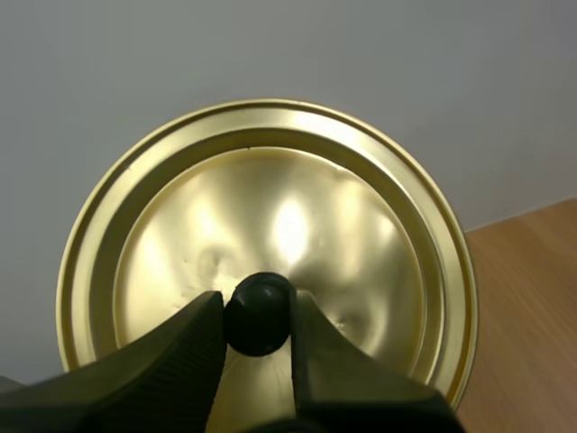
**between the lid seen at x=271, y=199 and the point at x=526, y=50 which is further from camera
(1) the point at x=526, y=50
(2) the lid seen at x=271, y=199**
(1)

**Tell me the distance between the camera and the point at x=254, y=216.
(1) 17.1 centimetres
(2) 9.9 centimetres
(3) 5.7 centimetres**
(1)

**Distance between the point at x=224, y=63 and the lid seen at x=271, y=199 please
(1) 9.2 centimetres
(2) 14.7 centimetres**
(2)

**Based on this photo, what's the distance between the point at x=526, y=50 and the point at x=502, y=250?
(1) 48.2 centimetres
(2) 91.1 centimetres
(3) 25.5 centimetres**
(3)

